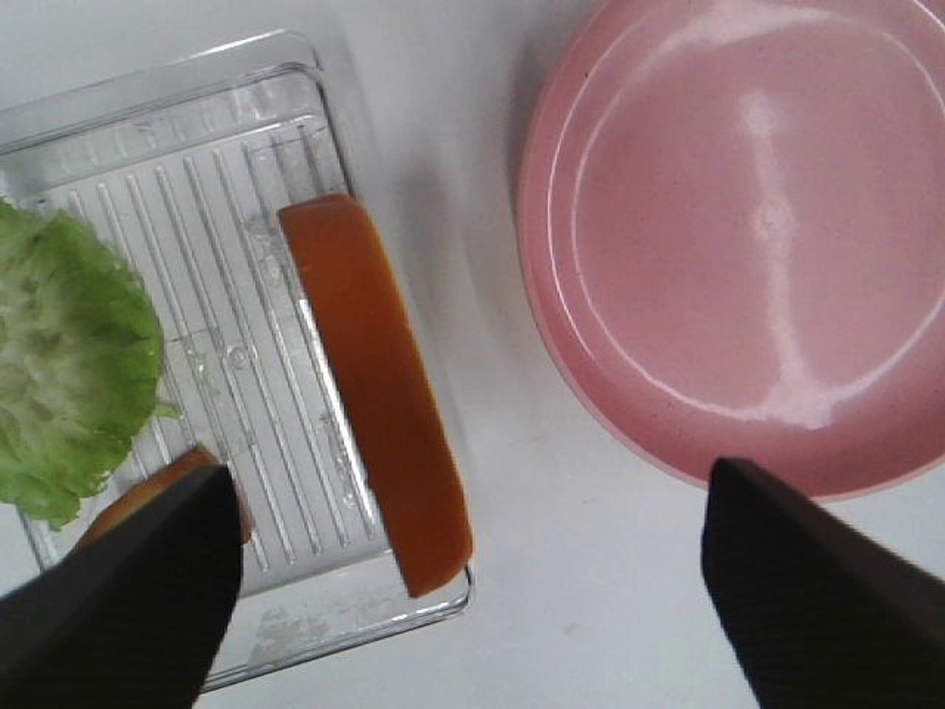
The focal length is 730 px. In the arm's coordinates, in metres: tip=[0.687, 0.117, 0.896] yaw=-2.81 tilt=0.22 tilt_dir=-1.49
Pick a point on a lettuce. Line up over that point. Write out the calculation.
Lettuce: pixel (80, 328)
Going straight down, the gripper lands at: (457, 443)
Offset right in the image ~ -0.130 m
Offset up in the image ~ 0.003 m
Image right, in the arm's axes = (cos(yaw), sin(yaw)) = (cos(-2.81), sin(-2.81)) = (-0.946, -0.326)
Image up, in the arm's axes = (-sin(yaw), cos(yaw)) = (0.326, -0.946)
Move = offset right * image right + offset up * image up = -0.130 * (-0.946, -0.326) + 0.003 * (0.326, -0.946) = (0.124, 0.040) m
Target = tip + move = (0.687, 0.117) + (0.124, 0.040) = (0.811, 0.157) m
Length of the move = sqrt(0.124**2 + 0.040**2) = 0.130 m
Lined up before moving (within 0.02 m)? 0.130 >= 0.02, so no
